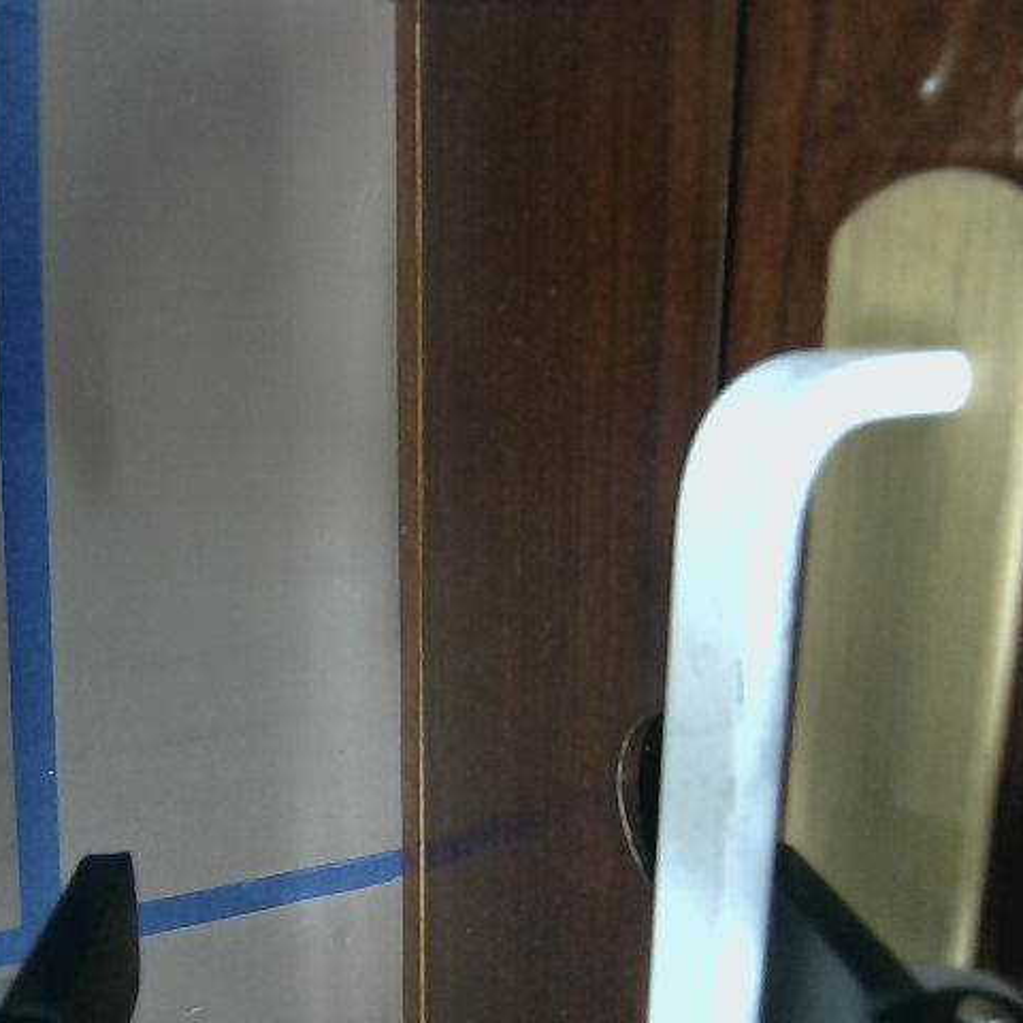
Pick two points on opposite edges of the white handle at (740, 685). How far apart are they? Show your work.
Physical span ≈ 8.4 cm
Edge pixels: (652, 945), (854, 350)
Span in the image = √((854 - 652)² + (945 - 350)²) = 628 px
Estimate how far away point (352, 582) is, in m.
0.28
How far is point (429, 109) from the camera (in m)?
0.24
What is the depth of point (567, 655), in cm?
20.9
